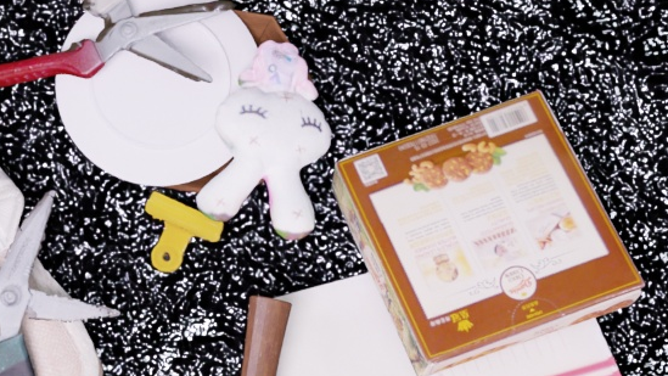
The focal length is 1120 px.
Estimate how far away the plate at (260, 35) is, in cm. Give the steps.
Edge pixels: (266, 14), (198, 192)
Physical size ≈ 12.6 cm
Apparent size = sqrt((266 - 198)^2 + (192 - 14)^2) = 191 px
Distance from the camera = focal length * physical size / apparent size = 1120 * 12.6 / 191 = 73.9 cm
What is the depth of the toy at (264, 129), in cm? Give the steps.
Edge pixels: (267, 41), (227, 220)
Physical size ≈ 11.6 cm
Apparent size = sqrt((267 - 227)^2 + (220 - 41)^2) = 183 px
Distance from the camera = focal length * physical size / apparent size = 1120 * 11.6 / 183 = 71.0 cm
